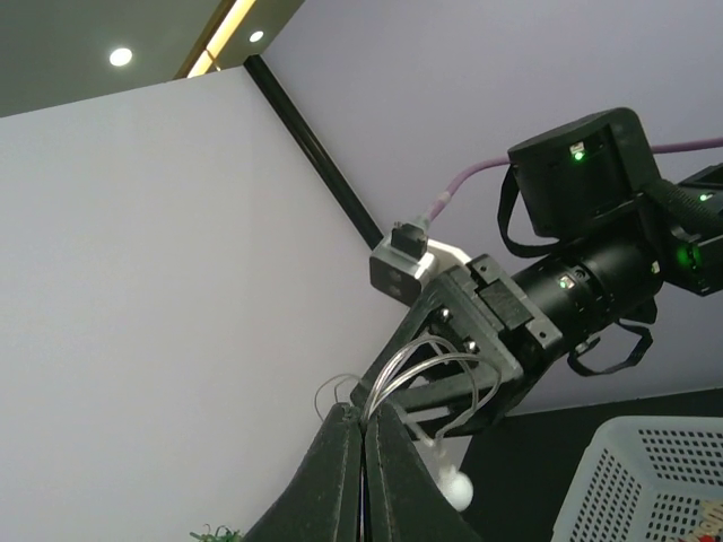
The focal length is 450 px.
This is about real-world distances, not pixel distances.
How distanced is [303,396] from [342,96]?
570 mm

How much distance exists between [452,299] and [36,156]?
0.608 metres

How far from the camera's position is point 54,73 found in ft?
6.880

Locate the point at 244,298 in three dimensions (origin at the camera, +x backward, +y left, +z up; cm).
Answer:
(-71.9, 19.2, -4.0)

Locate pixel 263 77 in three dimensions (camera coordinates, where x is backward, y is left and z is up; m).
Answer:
(-0.898, 0.203, 0.401)

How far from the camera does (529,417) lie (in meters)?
0.954

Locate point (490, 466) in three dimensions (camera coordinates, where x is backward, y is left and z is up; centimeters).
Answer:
(-89.3, -25.8, -39.0)

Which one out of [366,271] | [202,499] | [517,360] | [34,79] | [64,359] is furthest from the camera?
[34,79]

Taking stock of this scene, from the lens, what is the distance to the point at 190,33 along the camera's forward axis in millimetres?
2668

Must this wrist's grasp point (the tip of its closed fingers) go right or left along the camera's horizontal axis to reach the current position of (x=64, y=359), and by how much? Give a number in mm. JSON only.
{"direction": "left", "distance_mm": 355}

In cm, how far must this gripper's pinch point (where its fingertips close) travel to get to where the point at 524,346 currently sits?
14.7

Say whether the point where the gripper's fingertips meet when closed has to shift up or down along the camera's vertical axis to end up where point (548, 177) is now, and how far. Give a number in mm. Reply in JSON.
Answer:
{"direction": "up", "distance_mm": 88}

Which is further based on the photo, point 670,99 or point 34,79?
point 34,79

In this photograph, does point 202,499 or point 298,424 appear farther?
point 298,424

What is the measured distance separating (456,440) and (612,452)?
0.377 m

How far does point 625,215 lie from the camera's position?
26.1cm

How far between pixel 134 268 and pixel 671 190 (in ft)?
2.010

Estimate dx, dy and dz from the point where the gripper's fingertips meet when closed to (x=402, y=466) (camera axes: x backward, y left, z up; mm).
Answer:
(30, -5, 5)

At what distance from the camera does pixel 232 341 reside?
2.225ft

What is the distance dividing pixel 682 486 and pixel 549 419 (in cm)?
30.4

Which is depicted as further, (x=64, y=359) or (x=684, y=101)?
(x=684, y=101)

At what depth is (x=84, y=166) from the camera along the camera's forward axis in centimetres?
61.0

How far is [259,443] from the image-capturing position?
65.7 centimetres

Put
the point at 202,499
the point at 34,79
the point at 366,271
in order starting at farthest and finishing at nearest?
the point at 34,79 → the point at 366,271 → the point at 202,499

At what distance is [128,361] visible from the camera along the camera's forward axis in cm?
56.7

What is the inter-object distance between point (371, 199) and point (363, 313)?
0.246 m

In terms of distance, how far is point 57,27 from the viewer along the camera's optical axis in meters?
1.949
